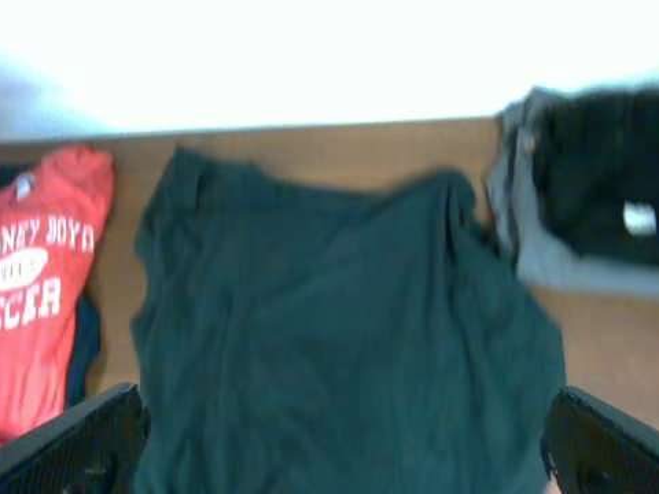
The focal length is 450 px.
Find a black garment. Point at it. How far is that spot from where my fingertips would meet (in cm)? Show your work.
Where the fingertips would meet: at (343, 409), depth ≈ 9.5 cm
Black garment: at (350, 343), depth ≈ 56.9 cm
Ahead = object depth - fingertip depth = 56.9 - 9.5 = 47.4 cm
Right of the fingertips ≈ 0.8 cm
Down from the fingertips ≈ 9.0 cm
Distance = sqrt(ahead^2 + right^2 + down^2) = sqrt(47.4^2 + 0.8^2 + 9.0^2) = 48.3 cm
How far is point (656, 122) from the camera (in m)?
0.51
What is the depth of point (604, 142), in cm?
52.2
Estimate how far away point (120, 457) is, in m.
0.09
